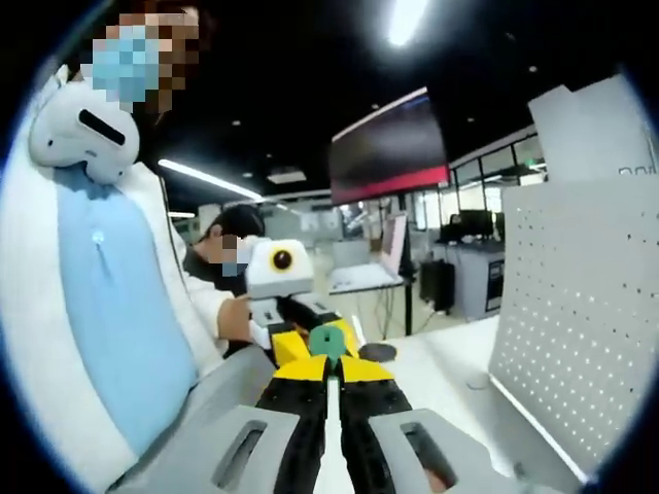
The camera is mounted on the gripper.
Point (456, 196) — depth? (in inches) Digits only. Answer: 168.7
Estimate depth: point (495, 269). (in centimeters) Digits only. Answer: 171.9
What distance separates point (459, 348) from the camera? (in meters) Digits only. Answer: 0.456
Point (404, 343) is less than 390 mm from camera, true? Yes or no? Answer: no
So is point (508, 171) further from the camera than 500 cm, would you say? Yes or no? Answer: no
